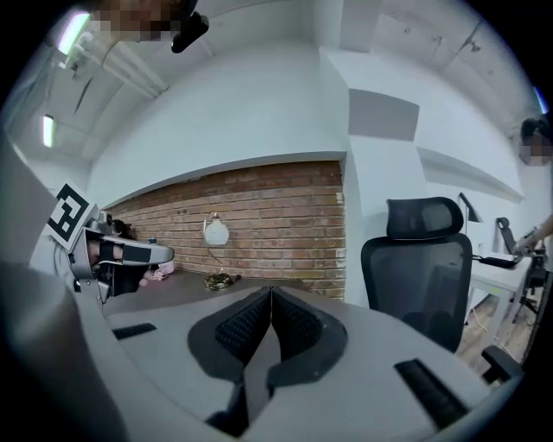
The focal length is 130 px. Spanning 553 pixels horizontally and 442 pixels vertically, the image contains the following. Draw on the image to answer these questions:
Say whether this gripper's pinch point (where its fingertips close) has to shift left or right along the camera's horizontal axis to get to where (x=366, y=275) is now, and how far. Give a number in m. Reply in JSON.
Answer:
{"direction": "right", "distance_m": 0.315}

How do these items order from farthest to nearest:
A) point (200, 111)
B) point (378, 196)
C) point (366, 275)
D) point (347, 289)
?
1. point (200, 111)
2. point (347, 289)
3. point (378, 196)
4. point (366, 275)

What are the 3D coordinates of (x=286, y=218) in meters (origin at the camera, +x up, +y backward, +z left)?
(0.022, -0.726, -0.066)

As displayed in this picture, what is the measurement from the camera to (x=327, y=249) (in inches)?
26.83

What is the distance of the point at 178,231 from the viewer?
2.811ft

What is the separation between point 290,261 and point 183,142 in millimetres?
1062

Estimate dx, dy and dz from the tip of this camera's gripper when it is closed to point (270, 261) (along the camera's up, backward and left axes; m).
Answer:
(-0.167, -0.626, 0.019)

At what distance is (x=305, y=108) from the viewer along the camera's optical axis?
589mm

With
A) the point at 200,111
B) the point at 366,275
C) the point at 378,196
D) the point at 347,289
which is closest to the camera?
the point at 366,275

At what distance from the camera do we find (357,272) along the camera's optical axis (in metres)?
0.511

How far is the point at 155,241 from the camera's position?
865mm

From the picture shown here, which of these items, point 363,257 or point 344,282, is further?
point 344,282

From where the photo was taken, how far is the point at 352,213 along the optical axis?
578 mm

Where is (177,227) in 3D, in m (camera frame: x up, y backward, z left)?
(-0.035, -0.860, 0.735)

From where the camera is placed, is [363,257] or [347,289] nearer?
[363,257]

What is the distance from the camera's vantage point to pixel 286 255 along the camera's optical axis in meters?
0.718

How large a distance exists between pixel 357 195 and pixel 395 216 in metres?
0.195

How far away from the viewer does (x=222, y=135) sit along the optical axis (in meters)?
0.664

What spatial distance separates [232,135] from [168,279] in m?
0.950

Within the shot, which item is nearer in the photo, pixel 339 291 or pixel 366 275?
pixel 366 275

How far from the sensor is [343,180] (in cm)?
65.6

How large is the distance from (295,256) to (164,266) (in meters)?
0.859

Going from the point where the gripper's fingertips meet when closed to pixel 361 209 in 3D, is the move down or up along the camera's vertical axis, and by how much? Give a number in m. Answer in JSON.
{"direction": "up", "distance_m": 0.109}

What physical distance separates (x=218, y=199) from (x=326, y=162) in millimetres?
706

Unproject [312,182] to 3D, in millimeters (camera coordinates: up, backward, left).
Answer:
(229, -707, -214)

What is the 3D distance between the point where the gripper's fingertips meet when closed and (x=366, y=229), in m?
0.531

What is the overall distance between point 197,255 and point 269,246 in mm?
521
